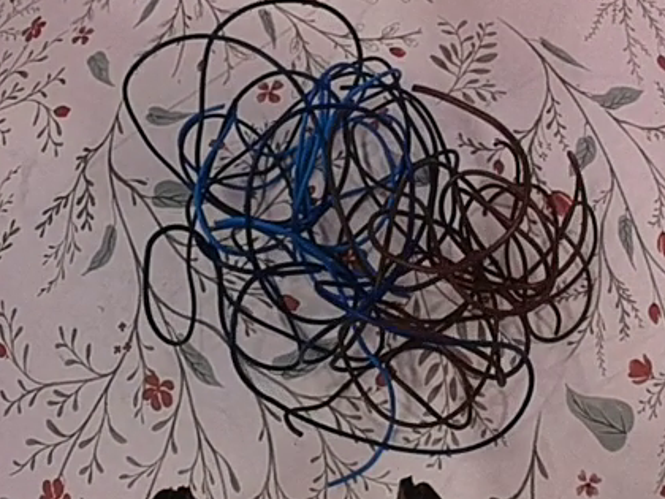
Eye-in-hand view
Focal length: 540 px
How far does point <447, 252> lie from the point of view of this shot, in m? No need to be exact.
I'd estimate 0.22 m.

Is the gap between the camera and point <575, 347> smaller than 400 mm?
Yes

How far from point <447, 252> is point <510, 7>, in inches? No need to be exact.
They're about 5 in apart.

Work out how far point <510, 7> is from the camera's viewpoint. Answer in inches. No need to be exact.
About 10 in.

